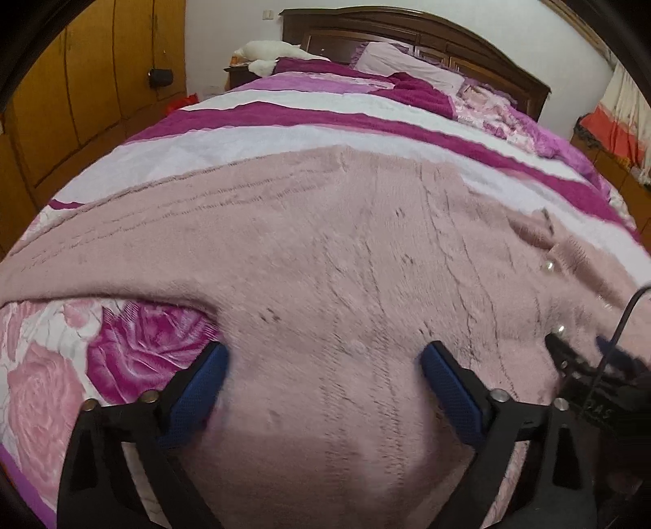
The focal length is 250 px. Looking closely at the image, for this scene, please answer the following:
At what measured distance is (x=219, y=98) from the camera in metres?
0.541

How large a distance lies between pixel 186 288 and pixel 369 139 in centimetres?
28.5

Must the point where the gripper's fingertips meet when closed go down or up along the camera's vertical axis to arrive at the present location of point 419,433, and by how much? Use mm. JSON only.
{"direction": "down", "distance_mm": 35}

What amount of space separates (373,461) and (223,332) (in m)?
0.091

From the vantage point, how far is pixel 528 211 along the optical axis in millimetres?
241

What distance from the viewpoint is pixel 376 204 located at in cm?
18.7

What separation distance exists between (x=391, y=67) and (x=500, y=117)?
2.965 ft

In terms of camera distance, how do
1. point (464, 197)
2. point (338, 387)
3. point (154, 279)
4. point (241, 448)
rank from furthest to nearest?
point (464, 197) → point (154, 279) → point (338, 387) → point (241, 448)

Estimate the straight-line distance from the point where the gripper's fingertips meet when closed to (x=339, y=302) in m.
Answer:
0.021

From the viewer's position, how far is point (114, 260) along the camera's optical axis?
0.440 feet

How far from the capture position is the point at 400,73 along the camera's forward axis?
1.041 metres

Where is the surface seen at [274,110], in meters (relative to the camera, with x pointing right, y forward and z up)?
(-0.101, 0.406, 0.317)

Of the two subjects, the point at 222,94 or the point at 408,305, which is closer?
the point at 408,305

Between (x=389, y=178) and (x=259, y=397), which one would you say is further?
(x=389, y=178)

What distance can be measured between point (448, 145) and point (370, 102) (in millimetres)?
302

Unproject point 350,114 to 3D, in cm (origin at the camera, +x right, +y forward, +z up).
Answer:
(4.8, 42.9, 31.8)

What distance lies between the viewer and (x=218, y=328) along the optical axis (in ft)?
0.378

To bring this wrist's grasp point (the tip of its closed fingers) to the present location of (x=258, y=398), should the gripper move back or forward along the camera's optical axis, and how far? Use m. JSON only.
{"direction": "back", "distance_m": 0.037}

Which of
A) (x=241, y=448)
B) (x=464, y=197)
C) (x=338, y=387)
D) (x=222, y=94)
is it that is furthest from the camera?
(x=222, y=94)

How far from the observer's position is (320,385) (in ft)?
0.330

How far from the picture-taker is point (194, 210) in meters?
0.174

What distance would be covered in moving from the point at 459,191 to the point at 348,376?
21.3 cm

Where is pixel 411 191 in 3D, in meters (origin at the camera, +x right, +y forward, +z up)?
(0.076, 0.206, 0.073)

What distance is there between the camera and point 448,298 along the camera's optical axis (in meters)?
0.135

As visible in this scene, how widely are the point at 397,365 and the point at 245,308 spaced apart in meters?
0.080

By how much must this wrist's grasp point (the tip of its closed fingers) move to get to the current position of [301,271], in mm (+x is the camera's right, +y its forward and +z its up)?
(-14, 11, 36)

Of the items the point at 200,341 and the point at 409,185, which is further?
the point at 409,185
